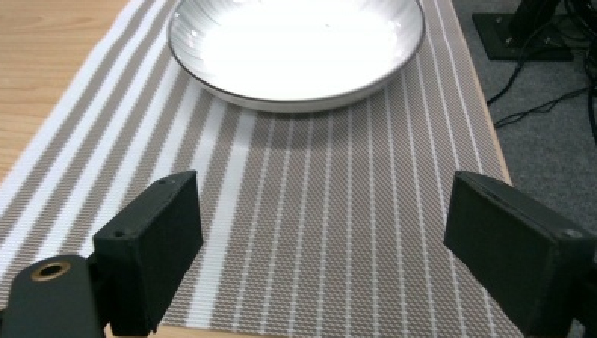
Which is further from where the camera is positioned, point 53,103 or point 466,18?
point 466,18

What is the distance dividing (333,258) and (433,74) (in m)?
0.160

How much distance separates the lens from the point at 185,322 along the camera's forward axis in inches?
5.98

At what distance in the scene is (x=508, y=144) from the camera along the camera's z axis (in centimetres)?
101.9

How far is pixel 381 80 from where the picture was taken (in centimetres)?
19.2

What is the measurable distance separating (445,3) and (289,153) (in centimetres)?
21.5

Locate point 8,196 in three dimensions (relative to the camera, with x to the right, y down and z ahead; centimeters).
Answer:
(-17.5, 1.7, 19.6)

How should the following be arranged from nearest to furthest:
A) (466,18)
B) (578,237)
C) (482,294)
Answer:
(578,237) < (482,294) < (466,18)

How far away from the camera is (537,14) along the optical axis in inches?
46.32

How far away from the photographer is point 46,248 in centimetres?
17.6

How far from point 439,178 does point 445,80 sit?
0.286 ft

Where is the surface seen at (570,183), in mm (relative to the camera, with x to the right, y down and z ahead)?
(775, 41, 932)

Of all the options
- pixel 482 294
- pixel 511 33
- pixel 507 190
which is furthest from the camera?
pixel 511 33

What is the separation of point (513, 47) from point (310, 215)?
1434 mm

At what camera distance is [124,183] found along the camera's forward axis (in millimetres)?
198

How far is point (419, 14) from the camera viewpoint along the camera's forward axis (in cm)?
23.2

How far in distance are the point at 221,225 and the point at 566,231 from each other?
5.91 inches

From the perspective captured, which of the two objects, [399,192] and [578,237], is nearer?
[578,237]

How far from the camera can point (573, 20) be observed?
4.324ft

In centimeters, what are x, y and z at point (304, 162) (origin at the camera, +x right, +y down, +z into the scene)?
(0.4, -0.4, 20.1)

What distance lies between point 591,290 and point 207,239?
0.154 meters

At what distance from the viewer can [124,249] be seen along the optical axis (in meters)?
0.064
